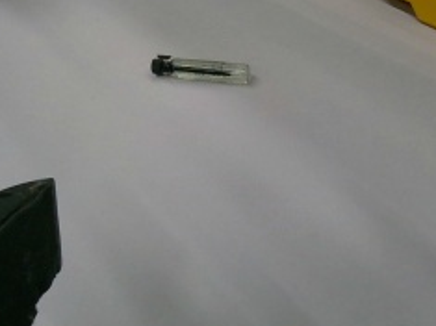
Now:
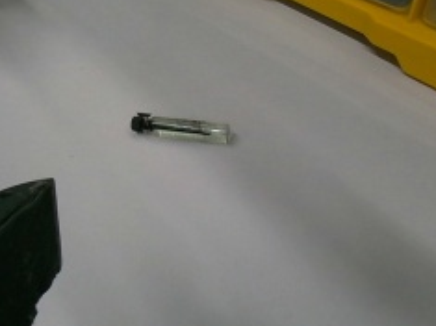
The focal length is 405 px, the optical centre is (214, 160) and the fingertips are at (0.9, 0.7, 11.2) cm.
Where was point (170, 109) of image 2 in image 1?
[188, 51]
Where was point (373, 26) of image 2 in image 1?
out of view
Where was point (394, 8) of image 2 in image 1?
out of view
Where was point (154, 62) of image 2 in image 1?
[170, 11]
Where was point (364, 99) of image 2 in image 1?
[380, 43]
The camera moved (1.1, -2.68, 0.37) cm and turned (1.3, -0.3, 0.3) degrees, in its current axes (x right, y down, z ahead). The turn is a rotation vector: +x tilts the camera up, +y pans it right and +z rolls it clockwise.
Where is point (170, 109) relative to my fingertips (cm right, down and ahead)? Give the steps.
Same point in image 1: (188, 51)
Lens distortion: small
With the camera's turn undone = (188, 51) rotated by (-1.3, 0.3, -0.3) degrees = (190, 61)
Parallax in y = 61 - 109 = -48 px
Pixels from centre = 61 - 160 = -99 px
Depth = (focal length × move down - pixels from centre × move ahead) / parallax = (405 × (-2.68) - (-99) × 0.37) / (-48) = (-1085.4 - (-36.63)) / (-48) = -1048.77 / (-48) = 21.8 cm
Right of the camera = (x - centre x) × depth / focal length = (170 - 214) × 21.8 / 405 = -2.4 cm
Down from the camera = (y - centre y) × depth / focal length = (109 - 160) × 21.8 / 405 = -2.7 cm
From the fingertips = (right, down, depth) - fingertips = (-2.4, -2.7, 21.8) - (0.9, 0.7, 11.2) = (-3.3, -3.4, 10.6) cm
Between the fingers? no
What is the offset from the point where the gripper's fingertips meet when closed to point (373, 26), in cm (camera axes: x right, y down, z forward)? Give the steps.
Same point in image 1: out of view, so can't triangulate
Depth ≈ 23.4 cm
Right of the camera = (x - centre x) × depth / focal length = (373 - 214) × 23.4 / 405 = 9.2 cm
Down from the camera = (y - centre y) × depth / focal length = (26 - 160) × 23.4 / 405 = -7.7 cm
From the fingertips = (right, down, depth) - fingertips = (9.2, -7.7, 23.4) - (0.9, 0.7, 11.2) = (8.3, -8.4, 12.2) cm
Between the fingers? no
